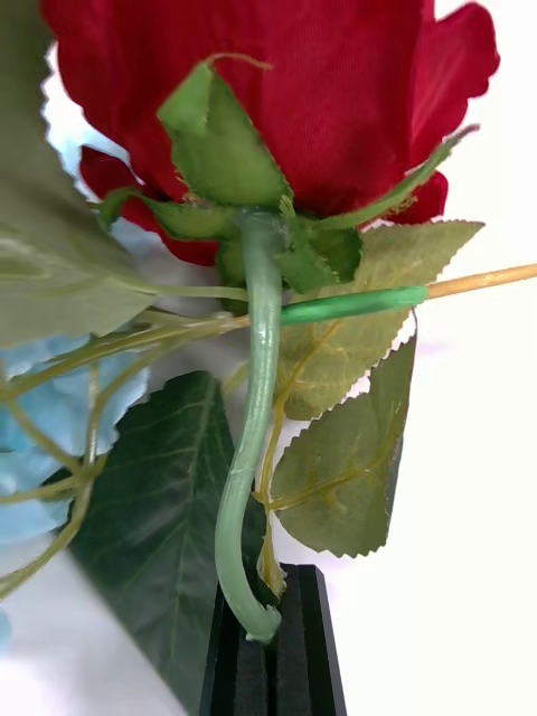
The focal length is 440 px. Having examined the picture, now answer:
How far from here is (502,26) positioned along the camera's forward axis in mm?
156

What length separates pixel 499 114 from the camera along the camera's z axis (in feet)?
0.503

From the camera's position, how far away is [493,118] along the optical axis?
0.153m

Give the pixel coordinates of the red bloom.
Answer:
(279, 100)
